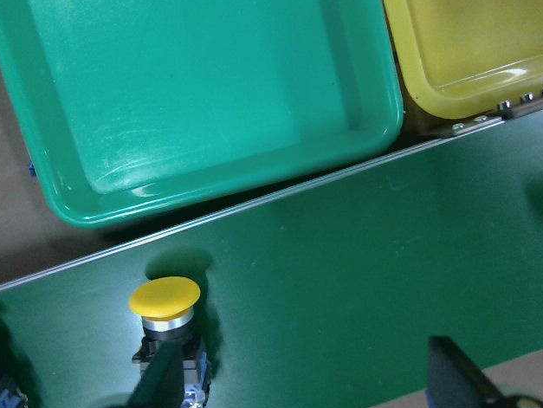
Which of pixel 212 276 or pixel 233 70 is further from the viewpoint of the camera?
pixel 233 70

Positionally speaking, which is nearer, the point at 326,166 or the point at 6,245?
the point at 326,166

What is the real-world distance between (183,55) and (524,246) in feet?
0.845

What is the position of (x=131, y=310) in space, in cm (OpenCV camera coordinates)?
(-8.5, 6.5, 24.5)

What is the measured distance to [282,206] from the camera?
237 millimetres

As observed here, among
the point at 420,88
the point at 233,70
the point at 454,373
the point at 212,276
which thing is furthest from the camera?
the point at 233,70

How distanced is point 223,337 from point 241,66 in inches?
7.31

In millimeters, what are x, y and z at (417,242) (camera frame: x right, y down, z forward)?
(88, 23, 243)

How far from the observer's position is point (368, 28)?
26.6cm

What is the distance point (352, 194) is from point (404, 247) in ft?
0.150

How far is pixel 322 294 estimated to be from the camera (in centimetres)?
24.6

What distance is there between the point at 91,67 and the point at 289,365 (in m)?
0.244

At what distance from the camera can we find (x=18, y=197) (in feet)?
0.985

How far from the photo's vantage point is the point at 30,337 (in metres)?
0.246

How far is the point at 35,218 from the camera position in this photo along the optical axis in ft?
0.995

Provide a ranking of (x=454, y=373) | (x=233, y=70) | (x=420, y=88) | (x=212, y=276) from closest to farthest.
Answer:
(x=454, y=373) → (x=212, y=276) → (x=420, y=88) → (x=233, y=70)

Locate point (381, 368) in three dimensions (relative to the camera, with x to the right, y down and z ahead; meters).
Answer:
(0.069, 0.104, 0.253)

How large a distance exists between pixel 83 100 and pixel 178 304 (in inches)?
6.60

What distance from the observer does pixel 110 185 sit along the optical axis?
29.9cm

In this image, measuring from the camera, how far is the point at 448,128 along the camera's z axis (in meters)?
0.260

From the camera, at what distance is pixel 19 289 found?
9.51 inches

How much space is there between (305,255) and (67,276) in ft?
0.470

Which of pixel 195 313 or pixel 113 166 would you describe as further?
pixel 113 166
